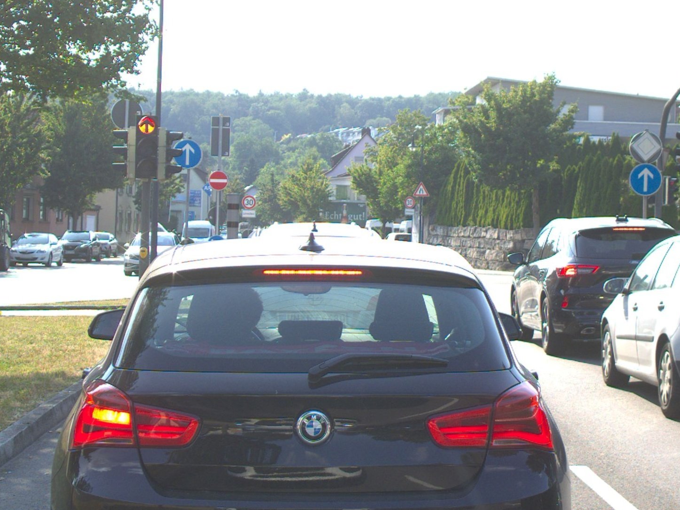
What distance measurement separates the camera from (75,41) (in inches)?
635

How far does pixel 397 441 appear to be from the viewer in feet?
16.2

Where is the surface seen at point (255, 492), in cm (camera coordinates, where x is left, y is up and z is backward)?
(26, -72, -489)

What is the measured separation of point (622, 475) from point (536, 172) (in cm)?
5229

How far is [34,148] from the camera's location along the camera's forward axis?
247ft

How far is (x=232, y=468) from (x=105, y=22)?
39.1ft

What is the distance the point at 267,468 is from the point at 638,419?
824cm

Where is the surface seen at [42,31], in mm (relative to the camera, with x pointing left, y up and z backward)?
(2951, 2203, -15862)

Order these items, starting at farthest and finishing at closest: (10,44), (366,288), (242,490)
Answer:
(10,44), (366,288), (242,490)

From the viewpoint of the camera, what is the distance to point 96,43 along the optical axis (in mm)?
16563

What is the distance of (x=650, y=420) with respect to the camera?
41.6ft

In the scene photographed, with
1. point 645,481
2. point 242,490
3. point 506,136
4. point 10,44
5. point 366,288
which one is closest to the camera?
point 242,490

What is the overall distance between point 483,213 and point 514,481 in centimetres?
7127

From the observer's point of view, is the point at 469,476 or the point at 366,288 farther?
the point at 366,288

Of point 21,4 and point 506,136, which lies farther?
point 506,136

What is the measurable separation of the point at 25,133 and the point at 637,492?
2734 inches

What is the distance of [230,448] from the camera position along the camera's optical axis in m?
4.92

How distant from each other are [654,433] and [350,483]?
742cm

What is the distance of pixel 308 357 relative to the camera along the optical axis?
213 inches

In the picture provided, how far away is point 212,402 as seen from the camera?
5.00 m

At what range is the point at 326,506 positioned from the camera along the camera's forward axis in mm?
4861

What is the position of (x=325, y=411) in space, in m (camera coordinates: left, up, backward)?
(0.04, -0.47, -4.89)
